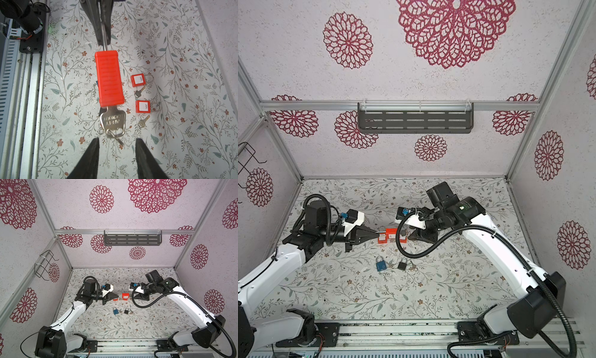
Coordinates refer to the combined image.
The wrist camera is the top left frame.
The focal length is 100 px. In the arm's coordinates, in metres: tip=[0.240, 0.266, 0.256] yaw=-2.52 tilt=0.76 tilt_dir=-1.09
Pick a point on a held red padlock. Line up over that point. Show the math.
Held red padlock: at (109, 79)
Going straight down, the gripper lands at: (106, 125)
Offset right in the picture ≈ -0.009 m, ignoring height (the point only appears right of the landing spot because of the viewpoint)
Offset up in the picture ≈ 0.052 m
Picture right, in the arm's axes = (cos(yaw), sin(yaw)) = (cos(-2.52), sin(-2.52)) = (-0.813, -0.582)
Picture up, in the arm's axes = (-sin(yaw), cos(yaw)) = (0.582, -0.813)
Move = offset right * picture right + offset up * picture up = -0.009 * (-0.813, -0.582) + 0.052 * (0.582, -0.813) = (0.038, -0.037) m
Target = tip + move = (0.240, 0.266) + (0.038, -0.037) = (0.278, 0.229) m
Distance to move = sqrt(0.038^2 + (-0.037)^2) = 0.053 m
Already lined up (within 0.02 m)? 0.053 >= 0.02, so no
